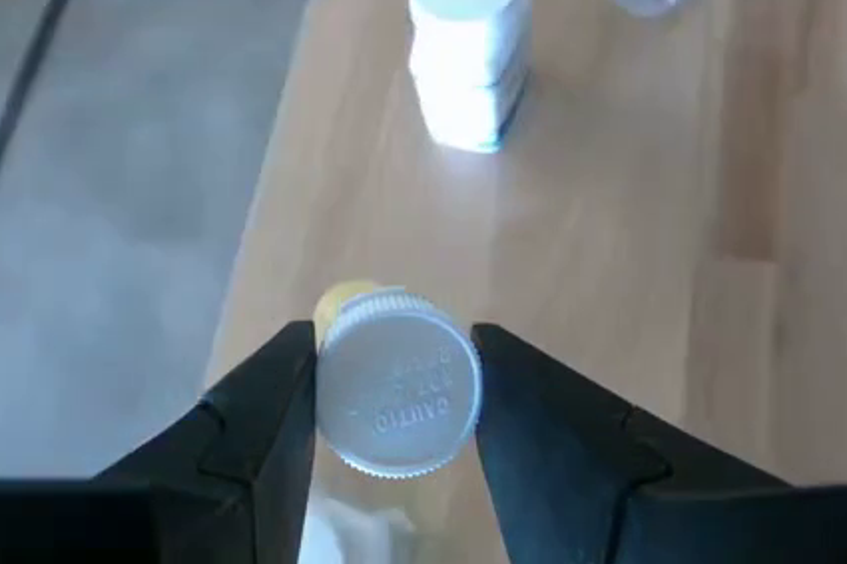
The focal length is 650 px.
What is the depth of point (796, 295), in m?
0.37
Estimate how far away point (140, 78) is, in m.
1.66
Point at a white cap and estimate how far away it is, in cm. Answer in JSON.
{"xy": [401, 369], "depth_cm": 9.7}
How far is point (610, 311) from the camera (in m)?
0.25
